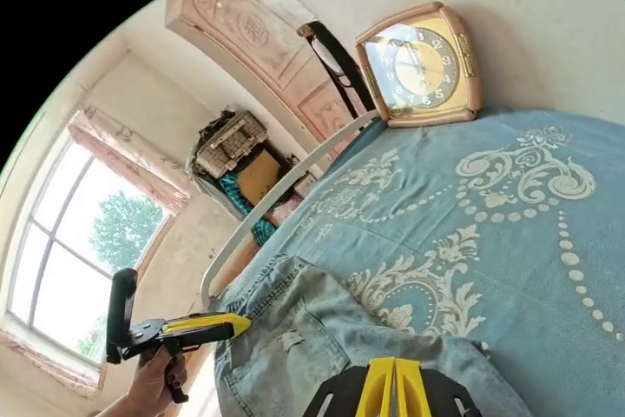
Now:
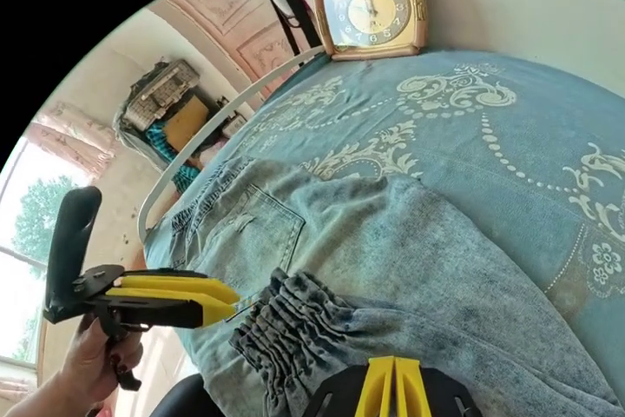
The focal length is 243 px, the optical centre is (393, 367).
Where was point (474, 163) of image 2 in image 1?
[551, 306]
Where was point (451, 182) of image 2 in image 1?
[520, 340]
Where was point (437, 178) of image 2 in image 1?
[504, 330]
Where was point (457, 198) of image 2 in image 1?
[525, 368]
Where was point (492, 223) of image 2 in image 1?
[563, 414]
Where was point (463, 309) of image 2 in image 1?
out of view
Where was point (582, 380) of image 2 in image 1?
out of view
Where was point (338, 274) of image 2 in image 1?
out of view
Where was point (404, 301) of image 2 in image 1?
out of view
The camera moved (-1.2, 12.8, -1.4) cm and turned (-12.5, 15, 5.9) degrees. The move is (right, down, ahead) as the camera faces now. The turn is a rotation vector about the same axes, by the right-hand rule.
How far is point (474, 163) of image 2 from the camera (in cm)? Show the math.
Match in image 1: (551, 306)
Lens distortion: too large to triangulate
Depth ≈ 21.9 cm
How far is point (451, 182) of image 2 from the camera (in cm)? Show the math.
Match in image 1: (520, 340)
Lens distortion: too large to triangulate
Depth ≈ 22.3 cm
